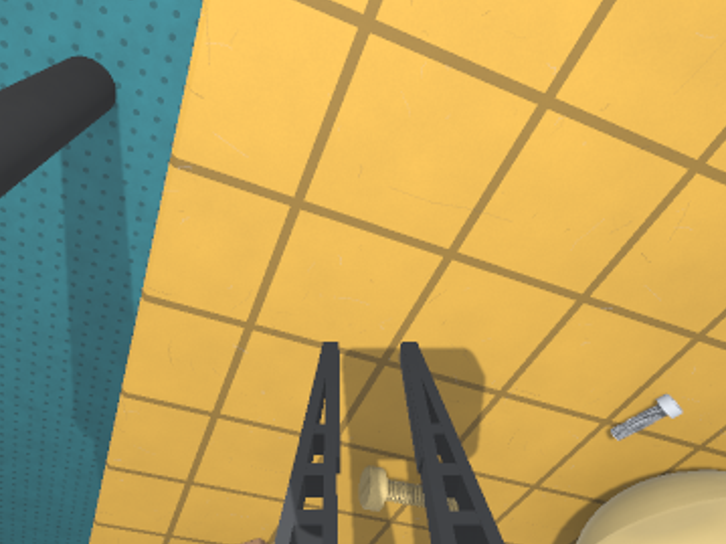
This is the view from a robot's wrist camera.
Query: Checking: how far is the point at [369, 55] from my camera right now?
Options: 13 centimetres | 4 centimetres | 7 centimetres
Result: 13 centimetres
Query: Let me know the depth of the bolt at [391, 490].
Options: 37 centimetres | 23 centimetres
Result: 23 centimetres
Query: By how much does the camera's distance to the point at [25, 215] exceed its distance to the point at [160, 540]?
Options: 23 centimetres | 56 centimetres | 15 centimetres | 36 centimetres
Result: 56 centimetres
